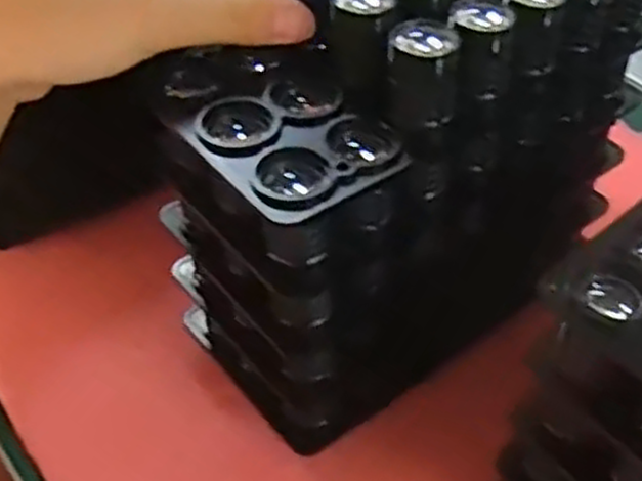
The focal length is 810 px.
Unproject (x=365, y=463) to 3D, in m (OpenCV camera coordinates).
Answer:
(0.021, 0.096, 0.352)

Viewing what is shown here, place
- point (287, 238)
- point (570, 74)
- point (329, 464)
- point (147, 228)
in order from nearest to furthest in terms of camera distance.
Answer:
1. point (287, 238)
2. point (570, 74)
3. point (329, 464)
4. point (147, 228)

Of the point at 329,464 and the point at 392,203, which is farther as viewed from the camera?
the point at 329,464

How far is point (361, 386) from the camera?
0.355 m

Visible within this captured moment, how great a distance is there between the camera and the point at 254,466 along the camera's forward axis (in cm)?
35.2

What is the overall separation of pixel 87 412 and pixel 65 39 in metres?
0.176

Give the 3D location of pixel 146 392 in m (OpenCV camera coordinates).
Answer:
(-0.075, 0.069, 0.384)

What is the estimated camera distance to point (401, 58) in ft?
0.896

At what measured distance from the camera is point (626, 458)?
0.811 feet

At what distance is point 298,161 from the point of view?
0.904ft

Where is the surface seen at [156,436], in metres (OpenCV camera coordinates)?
(-0.068, 0.085, 0.368)

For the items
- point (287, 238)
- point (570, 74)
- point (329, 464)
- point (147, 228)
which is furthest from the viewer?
point (147, 228)

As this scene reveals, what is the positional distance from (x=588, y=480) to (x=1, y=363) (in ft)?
0.887

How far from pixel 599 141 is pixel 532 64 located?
0.288ft

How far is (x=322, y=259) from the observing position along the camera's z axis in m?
0.284

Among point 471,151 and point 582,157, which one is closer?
point 471,151

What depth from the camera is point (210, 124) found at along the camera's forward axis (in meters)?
0.287

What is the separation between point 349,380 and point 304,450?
37 mm

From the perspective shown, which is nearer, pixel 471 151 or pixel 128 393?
pixel 471 151

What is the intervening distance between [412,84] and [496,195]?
8.8 cm

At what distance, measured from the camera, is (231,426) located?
0.366 metres

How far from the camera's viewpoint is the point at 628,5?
31.4 centimetres

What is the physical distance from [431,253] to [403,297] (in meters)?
0.022
